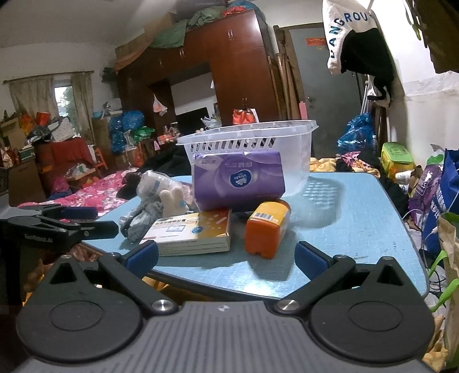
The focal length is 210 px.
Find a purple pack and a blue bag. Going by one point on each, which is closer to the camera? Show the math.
Purple pack: at (238, 182), depth ~ 27.2 cm
Blue bag: at (357, 137), depth ~ 139.7 cm
Comparison: 27.2 < 139.7
Closer to the camera: purple pack
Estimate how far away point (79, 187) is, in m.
2.436
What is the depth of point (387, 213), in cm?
26.6
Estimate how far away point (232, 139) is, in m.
0.373
